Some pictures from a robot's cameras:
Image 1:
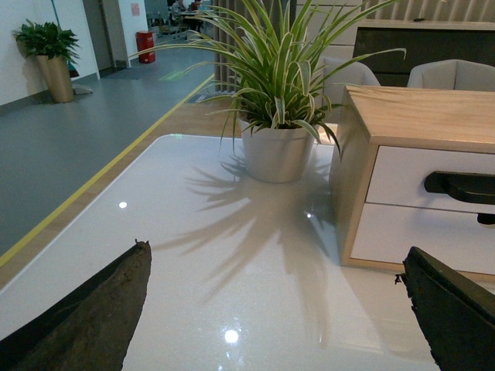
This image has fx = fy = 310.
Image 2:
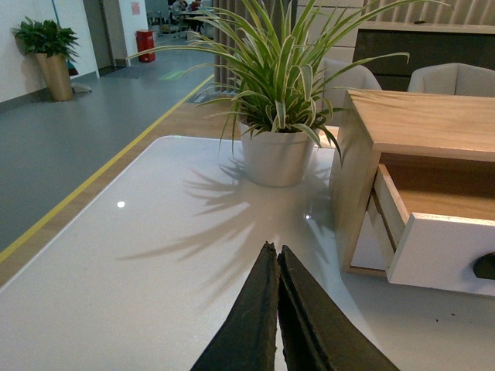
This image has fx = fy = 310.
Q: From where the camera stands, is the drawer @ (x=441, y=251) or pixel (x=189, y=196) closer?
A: drawer @ (x=441, y=251)
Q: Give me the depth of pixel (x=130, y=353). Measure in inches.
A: 13.8
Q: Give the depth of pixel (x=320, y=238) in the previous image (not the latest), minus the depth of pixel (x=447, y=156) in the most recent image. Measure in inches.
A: 7.1
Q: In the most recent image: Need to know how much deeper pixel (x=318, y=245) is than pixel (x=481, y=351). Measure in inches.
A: 5.9
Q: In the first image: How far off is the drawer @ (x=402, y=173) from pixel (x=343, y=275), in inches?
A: 6.7
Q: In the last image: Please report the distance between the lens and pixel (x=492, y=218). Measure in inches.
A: 14.2
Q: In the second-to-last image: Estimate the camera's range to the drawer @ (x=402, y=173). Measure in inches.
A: 14.6
